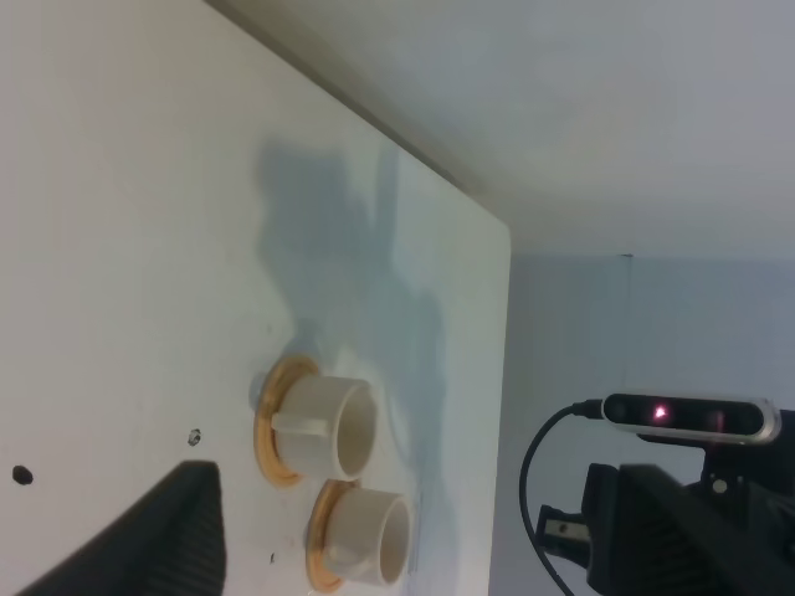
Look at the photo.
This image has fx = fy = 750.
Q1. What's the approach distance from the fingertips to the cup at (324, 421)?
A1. ~22.4 centimeters

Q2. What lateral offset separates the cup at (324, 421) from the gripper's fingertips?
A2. 4.2 centimeters left

